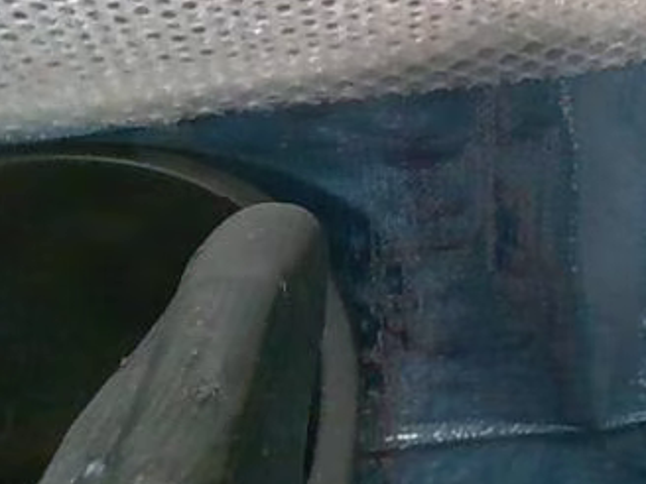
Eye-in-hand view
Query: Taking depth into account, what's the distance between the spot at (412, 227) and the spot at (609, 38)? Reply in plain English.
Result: The direct distance between the spot at (412, 227) and the spot at (609, 38) works out to 14 cm.
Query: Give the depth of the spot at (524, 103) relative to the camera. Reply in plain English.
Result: The depth of the spot at (524, 103) is 33 cm.
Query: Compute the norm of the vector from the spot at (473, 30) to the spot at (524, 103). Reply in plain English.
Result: From the spot at (473, 30) to the spot at (524, 103) it is 5 cm.
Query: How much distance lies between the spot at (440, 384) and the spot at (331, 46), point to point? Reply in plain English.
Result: The Euclidean distance from the spot at (440, 384) to the spot at (331, 46) measures 23 cm.
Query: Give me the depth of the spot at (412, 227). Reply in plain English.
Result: The camera's distance to the spot at (412, 227) comes out to 39 cm.
